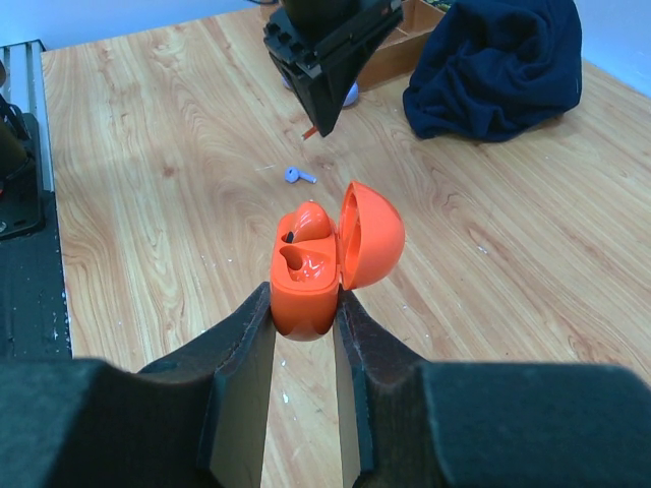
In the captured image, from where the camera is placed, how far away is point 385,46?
1.628 feet

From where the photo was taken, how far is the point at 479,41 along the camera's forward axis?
440 millimetres

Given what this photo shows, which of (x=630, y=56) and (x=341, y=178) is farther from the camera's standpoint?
(x=630, y=56)

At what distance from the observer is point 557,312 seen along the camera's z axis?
1.067ft

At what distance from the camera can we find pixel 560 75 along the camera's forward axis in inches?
16.29

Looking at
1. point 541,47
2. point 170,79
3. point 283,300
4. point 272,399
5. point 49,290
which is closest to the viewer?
point 283,300

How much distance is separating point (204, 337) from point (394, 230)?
0.058 m

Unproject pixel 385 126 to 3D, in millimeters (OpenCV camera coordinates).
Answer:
(75, -138, 474)

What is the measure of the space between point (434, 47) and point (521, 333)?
0.346 metres

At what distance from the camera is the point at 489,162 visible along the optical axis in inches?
17.16

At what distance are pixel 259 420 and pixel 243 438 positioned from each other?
22 mm

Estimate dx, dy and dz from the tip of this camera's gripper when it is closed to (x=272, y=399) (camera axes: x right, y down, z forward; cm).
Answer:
(-3.0, 9.4, 13.6)

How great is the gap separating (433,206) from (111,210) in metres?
0.323

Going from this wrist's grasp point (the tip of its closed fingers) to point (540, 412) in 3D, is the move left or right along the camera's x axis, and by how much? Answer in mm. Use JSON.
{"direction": "right", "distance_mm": 24}

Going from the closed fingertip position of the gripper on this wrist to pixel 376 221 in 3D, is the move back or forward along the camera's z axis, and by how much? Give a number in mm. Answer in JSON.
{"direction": "back", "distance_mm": 37}

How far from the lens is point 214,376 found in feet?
0.214

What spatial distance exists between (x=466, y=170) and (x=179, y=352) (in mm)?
404

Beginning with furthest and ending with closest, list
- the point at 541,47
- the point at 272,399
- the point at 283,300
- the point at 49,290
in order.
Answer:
the point at 541,47 > the point at 49,290 > the point at 272,399 > the point at 283,300

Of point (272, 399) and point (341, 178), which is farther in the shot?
point (341, 178)

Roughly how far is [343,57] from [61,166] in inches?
13.35

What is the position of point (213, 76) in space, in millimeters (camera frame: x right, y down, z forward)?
(-151, -227, 542)

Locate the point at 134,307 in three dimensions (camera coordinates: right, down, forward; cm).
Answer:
(-15.7, 5.5, 33.0)

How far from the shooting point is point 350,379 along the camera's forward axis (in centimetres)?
7.4

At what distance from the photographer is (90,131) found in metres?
0.472

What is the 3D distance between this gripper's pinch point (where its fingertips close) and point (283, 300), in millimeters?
39

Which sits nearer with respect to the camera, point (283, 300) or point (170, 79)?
point (283, 300)

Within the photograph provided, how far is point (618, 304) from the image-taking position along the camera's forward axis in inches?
12.97
